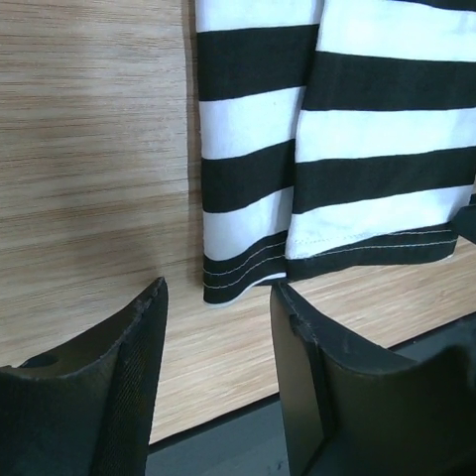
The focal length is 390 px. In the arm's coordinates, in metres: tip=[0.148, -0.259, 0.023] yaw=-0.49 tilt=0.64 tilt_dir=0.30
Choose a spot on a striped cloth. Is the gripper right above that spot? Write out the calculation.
Striped cloth: pixel (344, 108)
Spot straight below the gripper: (220, 286)
Gap right in the picture: about 0.053 m
Gap up in the picture: about 0.064 m
Picture right, in the arm's axes = (cos(yaw), sin(yaw)) = (cos(-0.49), sin(-0.49)) = (0.882, -0.471)
Picture up, in the arm's axes = (-sin(yaw), cos(yaw)) = (0.471, 0.882)
Move = gap right * picture right + gap up * picture up = 0.053 * (0.882, -0.471) + 0.064 * (0.471, 0.882) = (0.077, 0.031) m
New position = tip + move = (0.148, -0.259) + (0.077, 0.031) = (0.225, -0.228) m
Distance to move = sqrt(0.077^2 + 0.031^2) = 0.083 m
Lined up (within 0.02 m)? 0.083 >= 0.02, so no
